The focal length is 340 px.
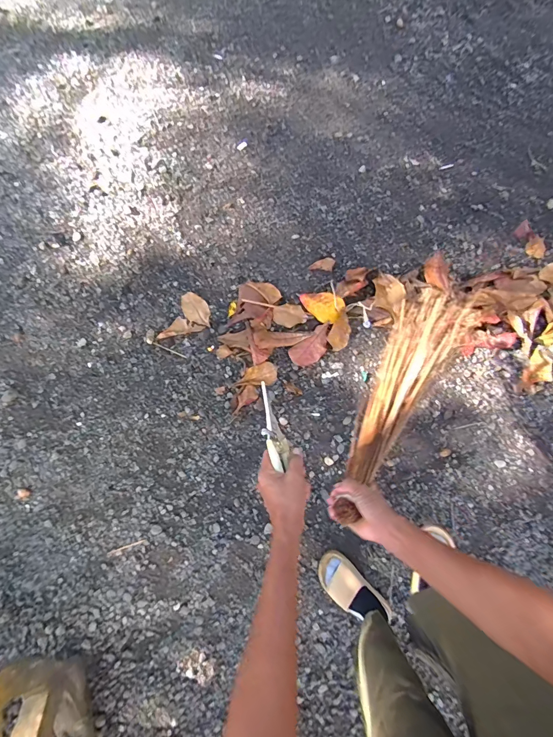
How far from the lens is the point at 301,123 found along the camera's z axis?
4.917ft

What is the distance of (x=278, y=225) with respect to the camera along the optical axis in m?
1.35

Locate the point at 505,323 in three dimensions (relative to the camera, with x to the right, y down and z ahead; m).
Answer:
(0.800, -0.158, 1.202)

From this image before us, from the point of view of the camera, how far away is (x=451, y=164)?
142.9cm

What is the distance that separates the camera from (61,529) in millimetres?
1109

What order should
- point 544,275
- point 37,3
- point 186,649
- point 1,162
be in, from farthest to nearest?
point 37,3 → point 1,162 → point 544,275 → point 186,649

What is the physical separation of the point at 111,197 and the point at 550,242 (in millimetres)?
1750

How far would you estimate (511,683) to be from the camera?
478 mm

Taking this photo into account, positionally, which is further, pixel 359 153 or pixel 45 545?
pixel 359 153

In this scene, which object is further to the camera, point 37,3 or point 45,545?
point 37,3

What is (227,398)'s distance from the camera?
3.904 feet

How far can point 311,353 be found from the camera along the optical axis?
1.22 meters

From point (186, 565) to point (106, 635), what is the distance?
297 mm

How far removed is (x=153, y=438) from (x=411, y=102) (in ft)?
5.82

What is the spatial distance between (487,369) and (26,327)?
5.509 ft

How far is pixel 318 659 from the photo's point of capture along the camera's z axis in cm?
102.5

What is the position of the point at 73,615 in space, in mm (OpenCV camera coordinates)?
(-619, 756, 1049)

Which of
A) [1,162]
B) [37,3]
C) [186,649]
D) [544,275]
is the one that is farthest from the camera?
[37,3]

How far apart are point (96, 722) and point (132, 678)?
0.13 meters

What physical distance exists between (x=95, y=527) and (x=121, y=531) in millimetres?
83

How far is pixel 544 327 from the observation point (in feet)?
4.04

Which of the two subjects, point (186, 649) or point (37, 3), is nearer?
point (186, 649)

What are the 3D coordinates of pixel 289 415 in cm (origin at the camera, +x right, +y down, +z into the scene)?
(4.5, 16.2, 118.5)
